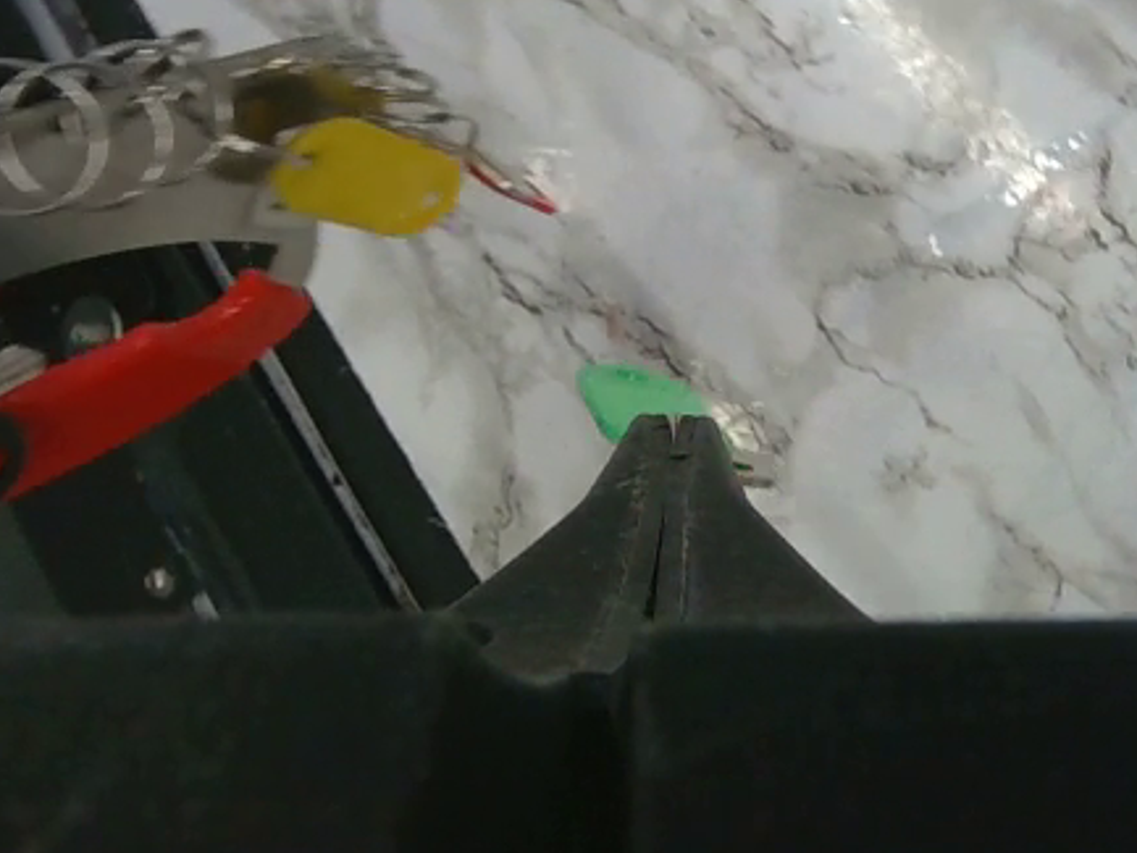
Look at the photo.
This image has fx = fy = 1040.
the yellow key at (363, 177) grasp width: 1.9 centimetres
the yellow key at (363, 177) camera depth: 19.9 centimetres
